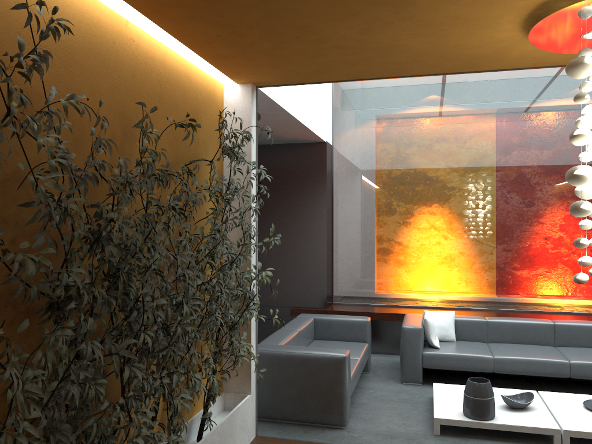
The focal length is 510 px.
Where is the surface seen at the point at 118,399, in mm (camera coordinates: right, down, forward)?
(-994, 991, 2868)

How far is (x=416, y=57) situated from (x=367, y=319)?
11.5ft

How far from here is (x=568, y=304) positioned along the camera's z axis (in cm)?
700

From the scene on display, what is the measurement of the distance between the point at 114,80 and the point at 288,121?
323 cm

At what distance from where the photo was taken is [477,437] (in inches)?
173

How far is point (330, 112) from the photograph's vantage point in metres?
7.75

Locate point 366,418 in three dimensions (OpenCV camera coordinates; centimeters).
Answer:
(66, 184, 481)

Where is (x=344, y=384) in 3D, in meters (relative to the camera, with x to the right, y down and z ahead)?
(0.43, 1.44, 4.54)

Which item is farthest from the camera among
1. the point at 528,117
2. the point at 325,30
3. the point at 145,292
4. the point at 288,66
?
the point at 528,117

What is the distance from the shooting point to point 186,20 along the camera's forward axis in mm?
2967

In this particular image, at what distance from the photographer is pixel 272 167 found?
24.8 feet

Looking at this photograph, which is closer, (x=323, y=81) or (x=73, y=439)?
(x=73, y=439)

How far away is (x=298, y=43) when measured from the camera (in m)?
3.34

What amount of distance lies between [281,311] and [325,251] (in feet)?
3.62

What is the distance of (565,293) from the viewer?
7012 mm

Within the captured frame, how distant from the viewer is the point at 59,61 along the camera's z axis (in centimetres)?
241

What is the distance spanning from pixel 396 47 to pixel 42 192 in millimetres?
2476

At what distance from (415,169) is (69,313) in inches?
240

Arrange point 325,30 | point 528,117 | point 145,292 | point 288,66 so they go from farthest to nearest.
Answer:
point 528,117, point 288,66, point 325,30, point 145,292

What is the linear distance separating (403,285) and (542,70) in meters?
3.58

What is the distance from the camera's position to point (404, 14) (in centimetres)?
287

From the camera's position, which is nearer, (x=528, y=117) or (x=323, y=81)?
(x=323, y=81)
